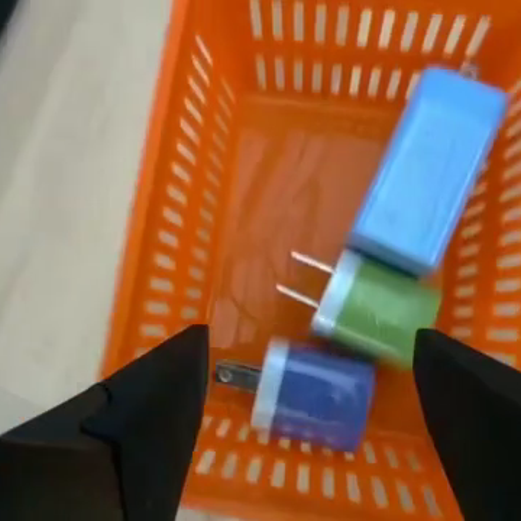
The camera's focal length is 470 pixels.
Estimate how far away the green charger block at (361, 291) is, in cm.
14.3
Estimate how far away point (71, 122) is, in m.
0.196
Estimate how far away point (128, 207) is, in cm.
18.9
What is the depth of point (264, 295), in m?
0.178
